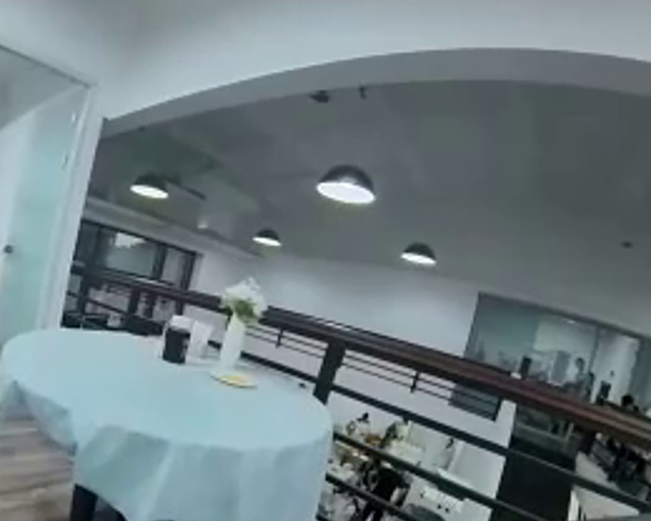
What's the 3D distance the surface at <73, 507> to the table at <174, 417>? Report lengths in m. No need to be exact. Answer: 0.5 m
Need depth of the table at <174, 417> from the camera. Report lengths in m. No need to be exact. Answer: 0.7 m
how far between the surface at <46, 43> and the surface at <291, 86>
Report lengths in m. No need to be exact. Answer: 1.7 m
If you measured straight from the surface at <23, 427> to the surface at <199, 399> with a ruler, what would you get? Report lengths in m. No need to be exact. Answer: 1.6 m
Could you estimate how much farther the surface at <23, 427> is from the camera than the surface at <73, 507>? Report lengths in m. No need to be exact. Answer: 0.7 m
